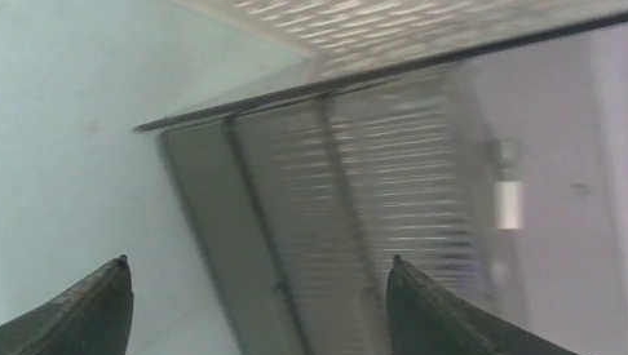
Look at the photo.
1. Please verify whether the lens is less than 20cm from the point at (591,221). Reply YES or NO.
NO
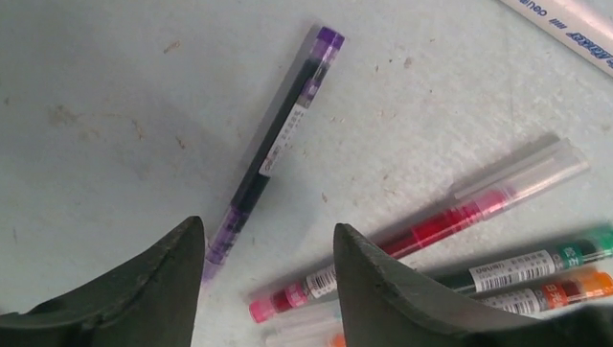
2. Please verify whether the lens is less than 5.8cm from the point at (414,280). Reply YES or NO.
NO
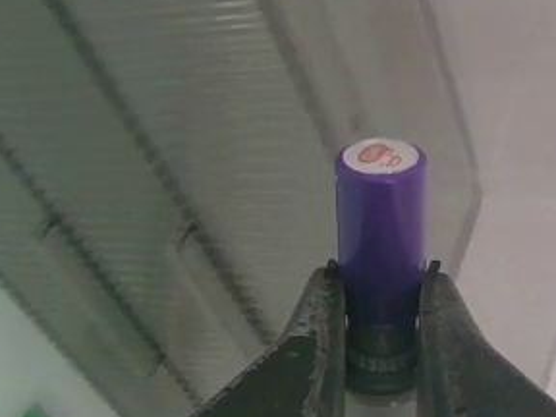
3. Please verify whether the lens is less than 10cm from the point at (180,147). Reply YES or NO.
NO
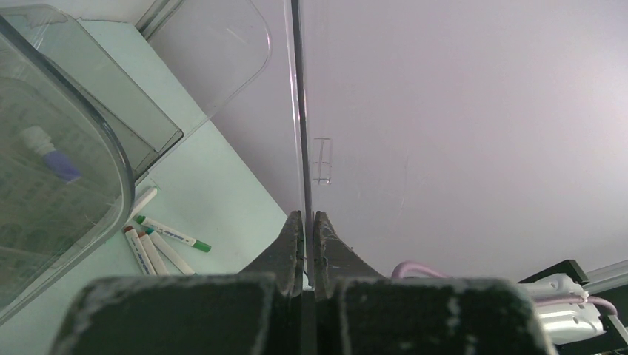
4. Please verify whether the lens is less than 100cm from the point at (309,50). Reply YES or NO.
YES
